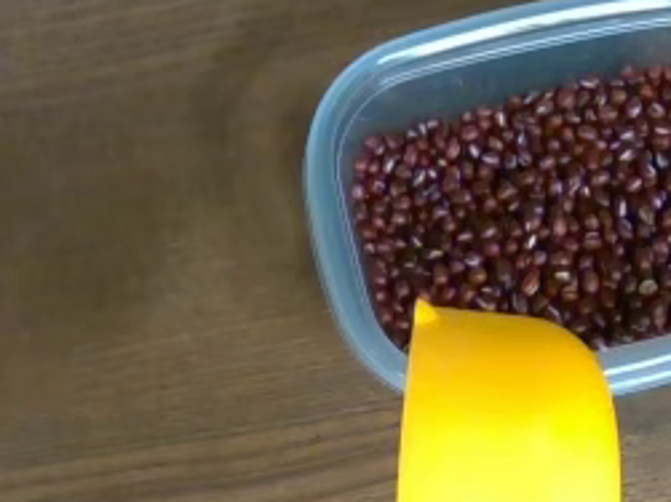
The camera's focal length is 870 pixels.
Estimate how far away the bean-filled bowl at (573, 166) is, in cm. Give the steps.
Physical size ≈ 12.3 cm
Edge pixels: (538, 2), (617, 393)
Size in the image = √((617 − 538)² + (393 − 2)²) = 399 px
Distance = focal length × physical size ÷ size in the image = 870 × 12.3 ÷ 399 = 26.8 cm
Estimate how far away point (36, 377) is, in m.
0.322
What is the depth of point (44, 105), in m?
0.336
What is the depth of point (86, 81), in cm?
33.8
